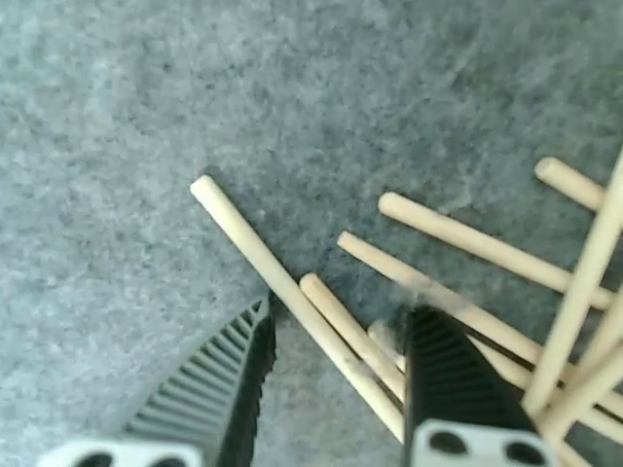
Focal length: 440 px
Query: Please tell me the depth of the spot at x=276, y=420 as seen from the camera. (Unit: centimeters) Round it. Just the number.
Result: 13
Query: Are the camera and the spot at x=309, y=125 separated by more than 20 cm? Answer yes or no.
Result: no
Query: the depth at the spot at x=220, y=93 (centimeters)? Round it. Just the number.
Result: 10
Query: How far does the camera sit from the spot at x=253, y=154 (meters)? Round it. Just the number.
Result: 0.10
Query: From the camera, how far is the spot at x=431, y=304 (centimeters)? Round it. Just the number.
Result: 12
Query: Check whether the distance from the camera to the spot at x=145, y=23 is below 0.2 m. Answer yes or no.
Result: yes
